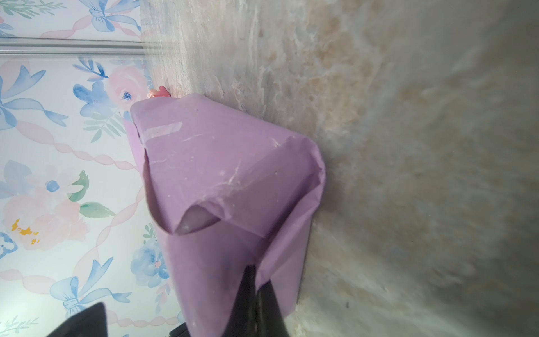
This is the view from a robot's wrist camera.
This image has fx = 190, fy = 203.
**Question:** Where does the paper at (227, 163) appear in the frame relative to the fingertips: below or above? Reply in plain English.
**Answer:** In the frame, the paper at (227, 163) is above the fingertips.

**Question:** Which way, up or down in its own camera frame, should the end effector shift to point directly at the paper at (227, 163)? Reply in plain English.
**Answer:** In this camera frame, the fingers aim at the paper at (227, 163) once they move up.

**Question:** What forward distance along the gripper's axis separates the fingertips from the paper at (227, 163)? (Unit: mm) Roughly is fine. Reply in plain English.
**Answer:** The remaining forward travel before the fingers are even with the paper at (227, 163) is 10 millimeters.

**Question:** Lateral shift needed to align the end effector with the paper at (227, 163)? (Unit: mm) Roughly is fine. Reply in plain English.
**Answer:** The lateral move that lines the hand up with the paper at (227, 163) is 11 millimeters left.

